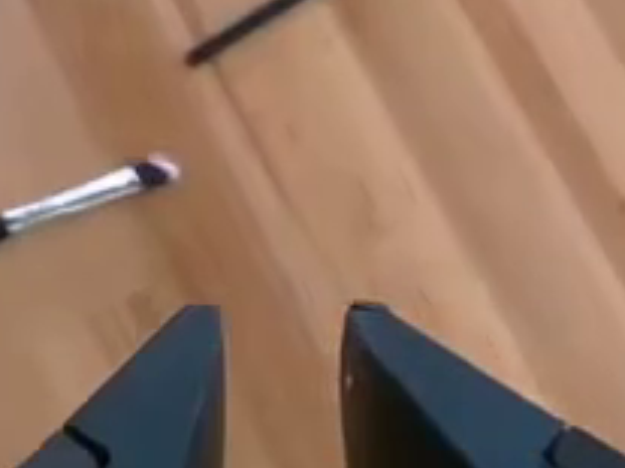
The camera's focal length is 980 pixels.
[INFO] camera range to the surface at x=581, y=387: 12.9 in
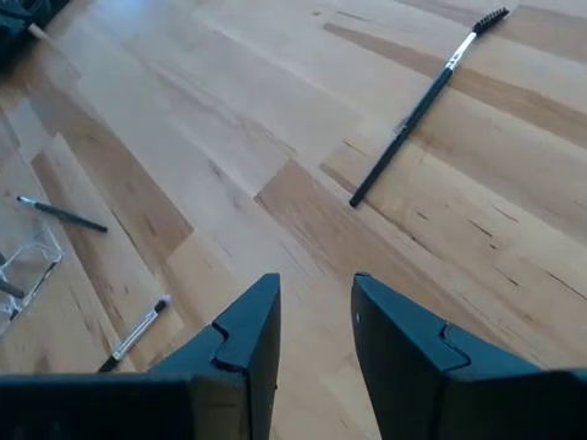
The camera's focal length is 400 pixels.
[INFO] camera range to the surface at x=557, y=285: 7.2 in
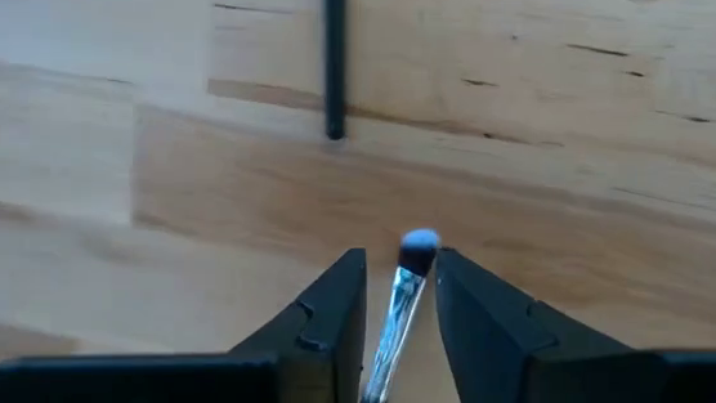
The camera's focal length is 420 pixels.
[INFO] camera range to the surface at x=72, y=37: 4.8 in
